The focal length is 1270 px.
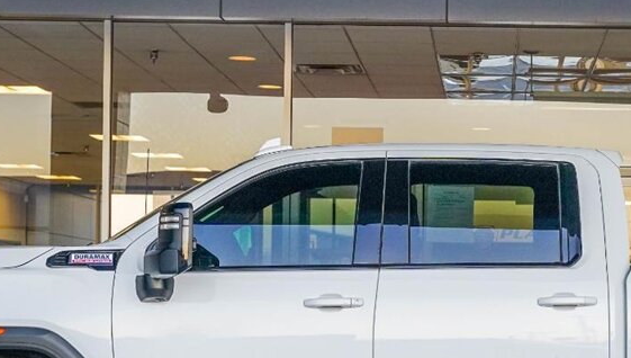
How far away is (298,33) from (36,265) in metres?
4.22

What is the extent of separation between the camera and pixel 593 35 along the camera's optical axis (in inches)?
385

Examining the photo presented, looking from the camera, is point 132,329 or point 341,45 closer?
point 132,329

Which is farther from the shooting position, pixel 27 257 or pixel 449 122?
pixel 449 122

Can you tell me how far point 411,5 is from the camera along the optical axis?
31.7 ft

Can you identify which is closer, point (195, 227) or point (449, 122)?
point (195, 227)

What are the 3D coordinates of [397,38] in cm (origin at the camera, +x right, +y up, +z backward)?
(64, 109, -998)

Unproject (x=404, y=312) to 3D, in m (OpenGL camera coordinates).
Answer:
(0.41, -0.61, -5.84)

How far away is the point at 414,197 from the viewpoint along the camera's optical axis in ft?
20.0

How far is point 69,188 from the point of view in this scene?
1029cm

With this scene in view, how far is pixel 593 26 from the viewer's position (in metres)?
9.67

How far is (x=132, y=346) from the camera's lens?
6.00m

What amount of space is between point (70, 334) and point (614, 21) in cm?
525

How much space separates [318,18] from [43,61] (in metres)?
2.35

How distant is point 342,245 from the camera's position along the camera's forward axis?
603 centimetres

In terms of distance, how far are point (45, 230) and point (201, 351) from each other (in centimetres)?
457

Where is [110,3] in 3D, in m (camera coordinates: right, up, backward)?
(-1.54, 1.32, -9.93)

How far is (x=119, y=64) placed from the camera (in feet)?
33.7

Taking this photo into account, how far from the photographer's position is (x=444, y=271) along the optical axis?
19.3 feet

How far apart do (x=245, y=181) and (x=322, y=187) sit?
1.19 ft

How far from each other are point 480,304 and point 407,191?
678 millimetres
